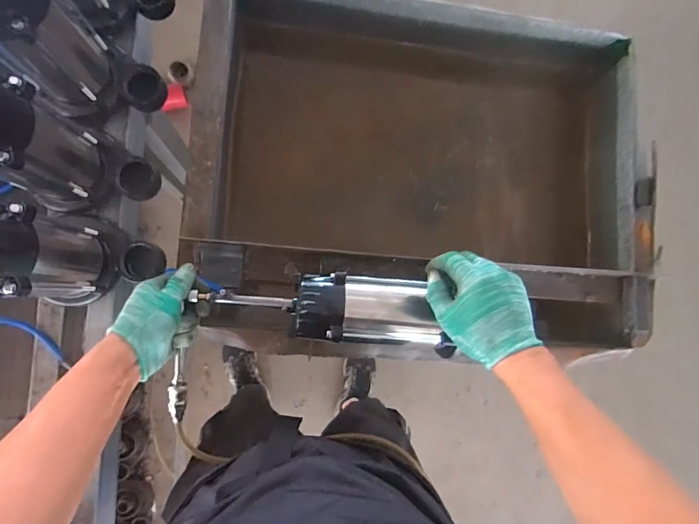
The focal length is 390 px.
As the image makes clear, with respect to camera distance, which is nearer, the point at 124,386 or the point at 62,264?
the point at 124,386

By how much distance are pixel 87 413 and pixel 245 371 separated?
889 mm

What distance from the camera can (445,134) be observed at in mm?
794

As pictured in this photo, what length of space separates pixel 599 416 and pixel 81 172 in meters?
0.653

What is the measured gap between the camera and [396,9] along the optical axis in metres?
0.658

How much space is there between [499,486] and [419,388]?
0.408 metres

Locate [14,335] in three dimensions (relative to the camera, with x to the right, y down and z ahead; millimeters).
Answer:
(-469, 103, 525)

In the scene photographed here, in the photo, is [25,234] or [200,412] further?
[200,412]

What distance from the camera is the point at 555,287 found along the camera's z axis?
652mm

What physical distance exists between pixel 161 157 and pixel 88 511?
0.580 meters

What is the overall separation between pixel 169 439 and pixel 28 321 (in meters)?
0.864

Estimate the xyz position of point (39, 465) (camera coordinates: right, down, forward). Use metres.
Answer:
(-0.255, 0.168, 0.310)

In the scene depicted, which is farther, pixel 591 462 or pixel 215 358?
pixel 215 358

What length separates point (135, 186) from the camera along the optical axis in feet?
1.709

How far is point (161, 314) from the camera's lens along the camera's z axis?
42.5cm

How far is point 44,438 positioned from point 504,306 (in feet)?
1.451

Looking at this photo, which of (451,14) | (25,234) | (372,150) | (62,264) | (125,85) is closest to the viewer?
(25,234)

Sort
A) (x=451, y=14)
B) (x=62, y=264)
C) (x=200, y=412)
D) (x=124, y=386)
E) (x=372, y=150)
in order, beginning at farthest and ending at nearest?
(x=200, y=412) → (x=372, y=150) → (x=451, y=14) → (x=62, y=264) → (x=124, y=386)

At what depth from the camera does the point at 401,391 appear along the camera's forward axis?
4.702ft

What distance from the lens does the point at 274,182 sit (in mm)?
790

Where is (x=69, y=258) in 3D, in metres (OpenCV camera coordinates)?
(-0.357, -0.005, 0.482)

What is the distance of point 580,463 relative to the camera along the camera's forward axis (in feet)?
1.178

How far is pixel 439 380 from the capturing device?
1427mm
